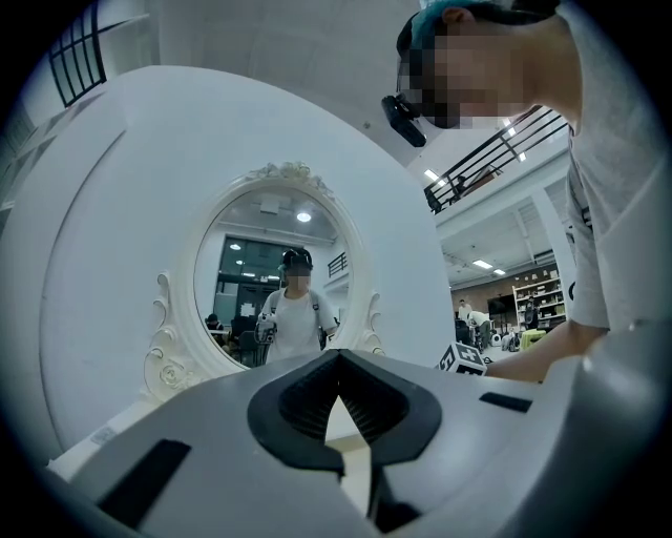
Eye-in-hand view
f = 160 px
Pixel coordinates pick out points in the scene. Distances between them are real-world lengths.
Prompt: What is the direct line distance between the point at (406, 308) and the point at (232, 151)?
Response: around 887 millimeters

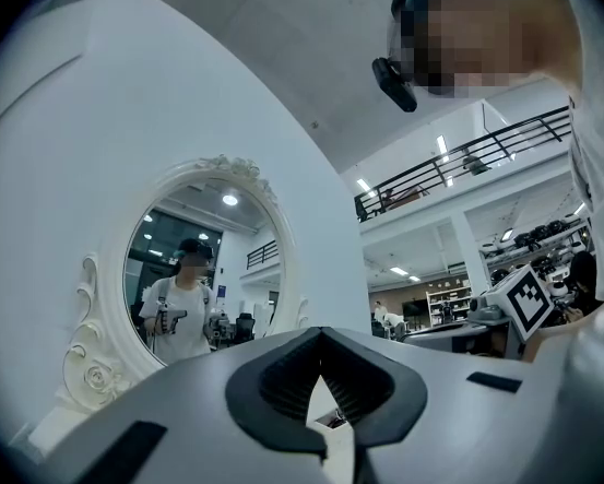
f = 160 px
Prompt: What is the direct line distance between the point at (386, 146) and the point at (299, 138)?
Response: around 3900 millimeters

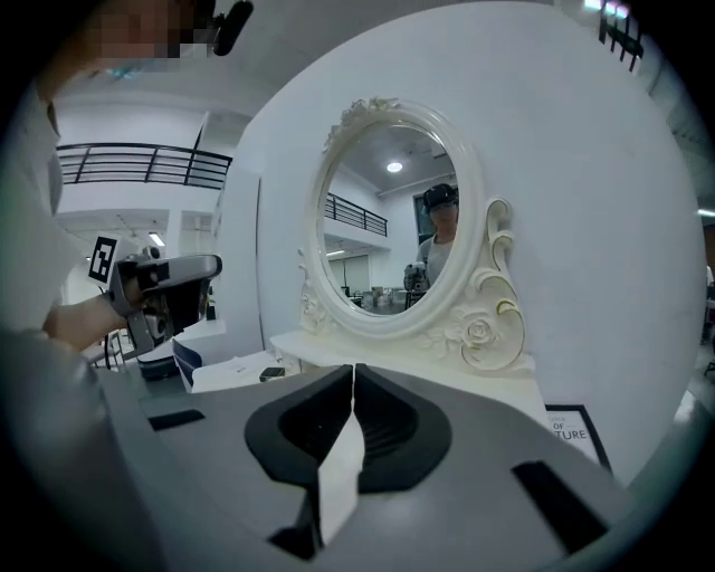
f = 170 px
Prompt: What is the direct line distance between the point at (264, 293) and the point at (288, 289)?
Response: around 367 millimeters

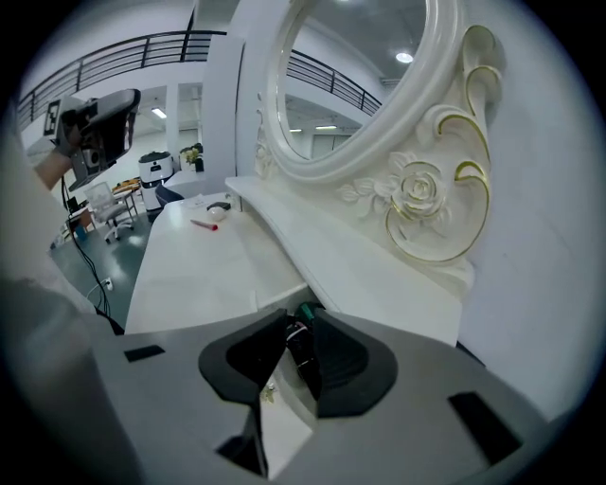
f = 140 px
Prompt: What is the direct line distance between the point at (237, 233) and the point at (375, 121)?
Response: around 371 millimeters

